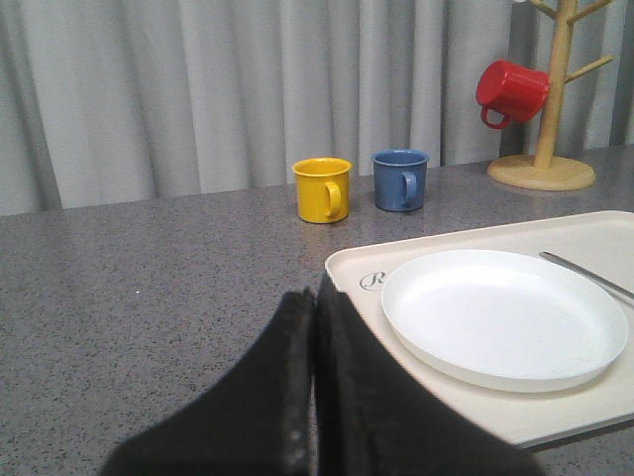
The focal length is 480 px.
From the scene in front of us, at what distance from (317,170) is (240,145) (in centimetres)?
16.1

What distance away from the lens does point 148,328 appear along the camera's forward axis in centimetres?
42.8

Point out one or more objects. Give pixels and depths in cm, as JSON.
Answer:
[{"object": "grey counter", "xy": [150, 278], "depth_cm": 51.5}]

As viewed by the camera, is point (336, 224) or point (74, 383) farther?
point (336, 224)

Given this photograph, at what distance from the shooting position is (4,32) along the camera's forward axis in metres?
0.65

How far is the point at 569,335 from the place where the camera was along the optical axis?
38.6cm

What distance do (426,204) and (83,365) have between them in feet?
1.53

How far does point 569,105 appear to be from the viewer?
0.85 m

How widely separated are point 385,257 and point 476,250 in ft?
0.31

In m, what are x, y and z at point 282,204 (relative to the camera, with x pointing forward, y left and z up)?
(0.708, 0.051, 0.016)

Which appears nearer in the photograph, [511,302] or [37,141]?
[511,302]

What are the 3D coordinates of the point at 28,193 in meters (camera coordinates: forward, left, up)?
(0.715, 0.423, 0.032)

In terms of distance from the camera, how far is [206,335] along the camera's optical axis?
1.354 ft

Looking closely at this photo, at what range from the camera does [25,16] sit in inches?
24.84

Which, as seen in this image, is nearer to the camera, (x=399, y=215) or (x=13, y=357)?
(x=13, y=357)

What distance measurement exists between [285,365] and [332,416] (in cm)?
1.3

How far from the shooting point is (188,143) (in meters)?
0.76

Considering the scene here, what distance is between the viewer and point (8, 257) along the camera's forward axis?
58.2cm
